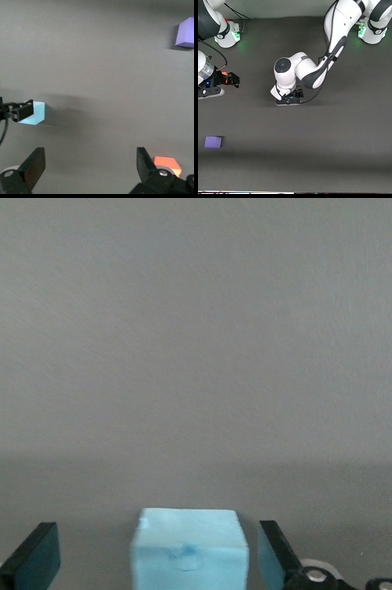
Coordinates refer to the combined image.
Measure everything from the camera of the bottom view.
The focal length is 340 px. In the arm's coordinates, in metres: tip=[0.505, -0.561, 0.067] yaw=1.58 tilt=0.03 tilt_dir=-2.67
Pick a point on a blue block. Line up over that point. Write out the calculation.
Blue block: pixel (188, 563)
Going straight down, the gripper lands at: (168, 497)
Gap right in the picture ~ 0.014 m
Gap up in the picture ~ -0.021 m
Picture right, in the arm's axes = (cos(yaw), sin(yaw)) = (cos(1.58), sin(1.58)) = (-0.009, 1.000)
Picture up, in the arm's axes = (-sin(yaw), cos(yaw)) = (-1.000, -0.009)
Move = gap right * picture right + gap up * picture up = 0.014 * (-0.009, 1.000) + (-0.021) * (-1.000, -0.009) = (0.021, 0.014) m
New position = tip + move = (0.505, -0.561) + (0.021, 0.014) = (0.526, -0.547) m
Distance to move = sqrt(0.021**2 + 0.014**2) = 0.025 m
Lined up before moving (within 0.02 m)? 0.025 >= 0.02, so no
